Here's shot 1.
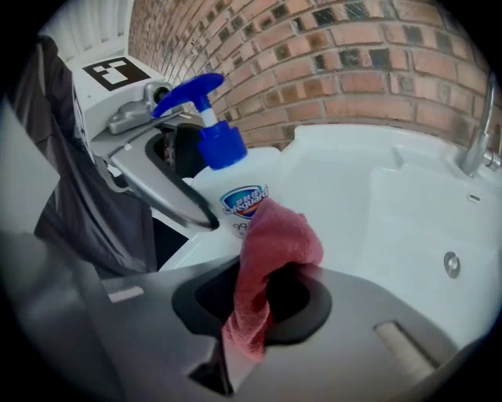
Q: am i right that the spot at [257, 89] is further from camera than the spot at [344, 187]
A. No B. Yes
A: B. Yes
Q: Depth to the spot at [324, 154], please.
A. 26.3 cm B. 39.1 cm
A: A. 26.3 cm
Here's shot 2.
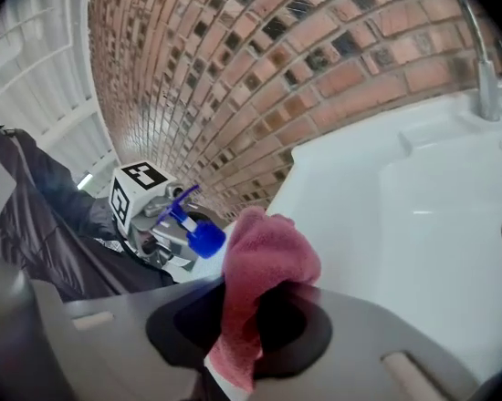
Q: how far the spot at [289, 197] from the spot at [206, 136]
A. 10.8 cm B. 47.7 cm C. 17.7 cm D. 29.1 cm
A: B. 47.7 cm
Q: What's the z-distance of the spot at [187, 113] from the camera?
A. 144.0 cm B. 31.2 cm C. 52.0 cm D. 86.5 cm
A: C. 52.0 cm
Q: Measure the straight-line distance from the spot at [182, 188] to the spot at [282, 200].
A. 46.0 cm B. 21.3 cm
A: B. 21.3 cm
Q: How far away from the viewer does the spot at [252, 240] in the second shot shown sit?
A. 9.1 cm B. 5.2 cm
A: A. 9.1 cm
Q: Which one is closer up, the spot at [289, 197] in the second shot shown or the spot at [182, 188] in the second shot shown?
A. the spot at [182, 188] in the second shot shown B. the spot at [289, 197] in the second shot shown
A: A. the spot at [182, 188] in the second shot shown
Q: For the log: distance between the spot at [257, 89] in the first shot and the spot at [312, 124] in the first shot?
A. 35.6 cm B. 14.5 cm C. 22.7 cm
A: C. 22.7 cm
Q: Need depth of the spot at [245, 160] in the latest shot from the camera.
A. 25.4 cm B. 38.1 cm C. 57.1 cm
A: C. 57.1 cm
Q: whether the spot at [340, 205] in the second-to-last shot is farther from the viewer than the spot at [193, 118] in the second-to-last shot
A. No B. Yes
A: B. Yes
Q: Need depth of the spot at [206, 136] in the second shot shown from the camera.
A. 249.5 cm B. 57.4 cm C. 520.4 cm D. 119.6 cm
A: B. 57.4 cm
